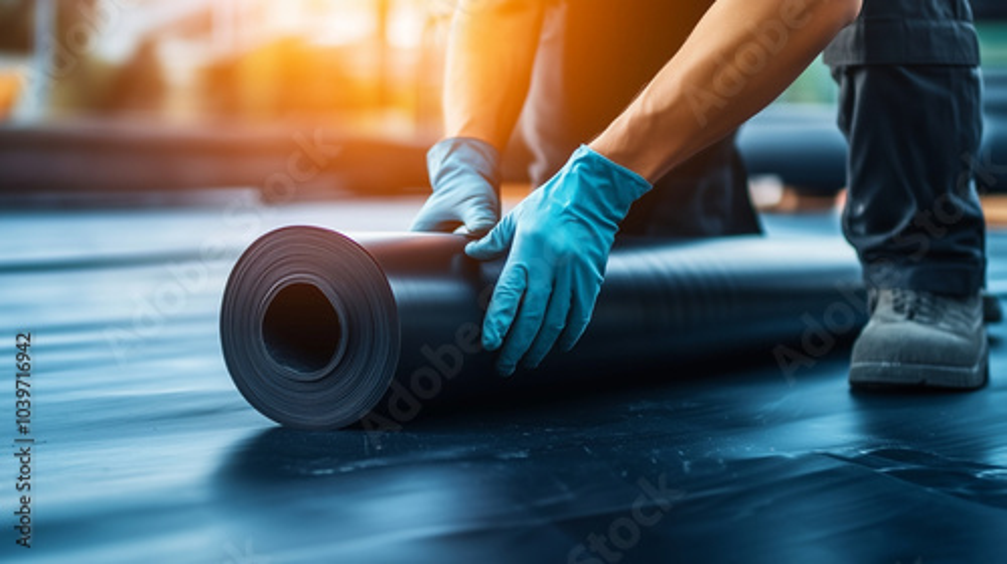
Find the true width of the blue rubber glove seen at (554, 258). (in m)
0.11 metres

Does the work boot seen at (921, 341) measure less than 0.2 metres from side to side?
Yes

Depth estimate for the blue rubber glove seen at (554, 258), please. (in m)
1.43 metres

Judging from the image, how far is the roll of roofing material seen at (438, 295) from the work boot seen at (921, 341)? (in m)
0.51 metres

